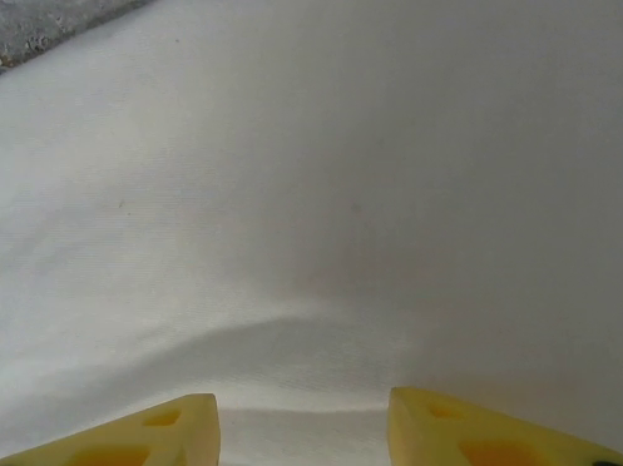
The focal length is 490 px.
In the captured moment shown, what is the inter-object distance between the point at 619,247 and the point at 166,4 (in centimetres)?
11.7

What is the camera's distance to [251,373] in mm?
135

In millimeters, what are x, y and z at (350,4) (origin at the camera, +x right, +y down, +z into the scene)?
(8, -50, 105)

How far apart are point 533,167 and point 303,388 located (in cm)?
7.8

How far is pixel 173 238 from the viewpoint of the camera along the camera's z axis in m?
0.135

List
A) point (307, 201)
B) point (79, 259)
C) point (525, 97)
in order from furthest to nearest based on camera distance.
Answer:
point (79, 259), point (307, 201), point (525, 97)

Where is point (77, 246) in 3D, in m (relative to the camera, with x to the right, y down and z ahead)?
(-0.072, 0.004, 0.148)

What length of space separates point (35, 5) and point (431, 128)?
0.116 metres

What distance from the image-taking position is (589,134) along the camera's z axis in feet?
0.311

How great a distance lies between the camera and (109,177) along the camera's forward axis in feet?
0.454

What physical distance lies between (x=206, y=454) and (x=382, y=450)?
0.189ft

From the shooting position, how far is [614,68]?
0.091 metres

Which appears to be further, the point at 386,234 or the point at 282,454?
the point at 282,454

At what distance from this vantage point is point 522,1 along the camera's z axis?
0.094 metres

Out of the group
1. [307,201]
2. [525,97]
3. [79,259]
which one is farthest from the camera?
[79,259]

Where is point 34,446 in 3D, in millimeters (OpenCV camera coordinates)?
(-103, 79, 177)

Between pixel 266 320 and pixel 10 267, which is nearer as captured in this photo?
pixel 266 320

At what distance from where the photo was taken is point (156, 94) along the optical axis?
5.00 inches

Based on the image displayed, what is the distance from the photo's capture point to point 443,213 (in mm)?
108

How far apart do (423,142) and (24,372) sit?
0.158 meters

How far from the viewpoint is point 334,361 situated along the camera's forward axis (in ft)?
0.410

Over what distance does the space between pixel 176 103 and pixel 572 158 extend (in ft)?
0.305

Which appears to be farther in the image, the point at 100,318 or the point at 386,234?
the point at 100,318
